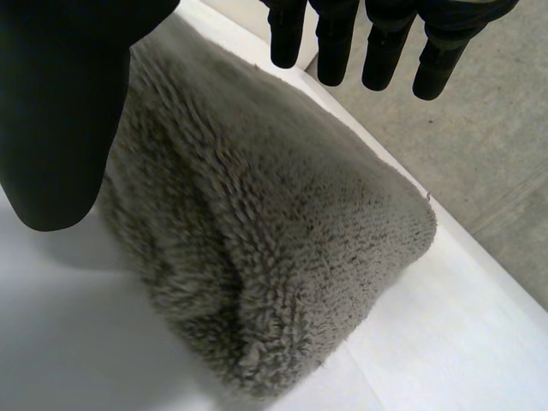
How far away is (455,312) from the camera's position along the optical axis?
264 mm

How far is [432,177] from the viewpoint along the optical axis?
0.660 meters

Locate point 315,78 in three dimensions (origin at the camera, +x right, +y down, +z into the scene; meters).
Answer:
(0.116, -0.325, 0.879)

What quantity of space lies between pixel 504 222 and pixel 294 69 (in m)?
0.547

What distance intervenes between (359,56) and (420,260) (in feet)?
2.114

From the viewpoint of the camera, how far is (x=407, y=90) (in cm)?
71.1

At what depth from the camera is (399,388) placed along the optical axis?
159 mm

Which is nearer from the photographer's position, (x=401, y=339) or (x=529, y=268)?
(x=401, y=339)

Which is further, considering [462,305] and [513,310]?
[513,310]

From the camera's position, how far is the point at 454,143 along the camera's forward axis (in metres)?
0.639

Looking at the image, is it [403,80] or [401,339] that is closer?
[401,339]

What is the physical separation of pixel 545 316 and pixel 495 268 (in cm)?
8.7

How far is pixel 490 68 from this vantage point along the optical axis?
1.999 feet

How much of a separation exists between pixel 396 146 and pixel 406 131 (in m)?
0.037

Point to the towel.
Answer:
(275, 256)

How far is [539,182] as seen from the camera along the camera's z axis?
546 mm

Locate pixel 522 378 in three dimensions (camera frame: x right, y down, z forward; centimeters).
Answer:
(18.7, 13.1, 24.9)

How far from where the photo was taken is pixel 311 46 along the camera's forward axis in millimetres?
847
